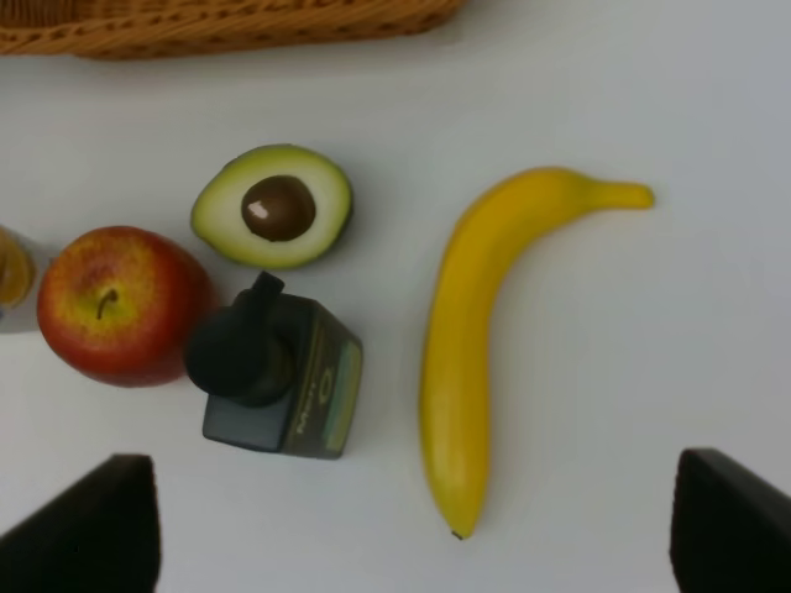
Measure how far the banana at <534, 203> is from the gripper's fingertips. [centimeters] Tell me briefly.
The distance separating the banana at <534, 203> from the fingertips is 27 cm.
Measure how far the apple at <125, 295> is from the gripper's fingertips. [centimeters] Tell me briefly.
The distance separating the apple at <125, 295> from the fingertips is 27 cm.
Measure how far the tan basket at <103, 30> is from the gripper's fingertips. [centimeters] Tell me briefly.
The distance separating the tan basket at <103, 30> from the fingertips is 36 cm.
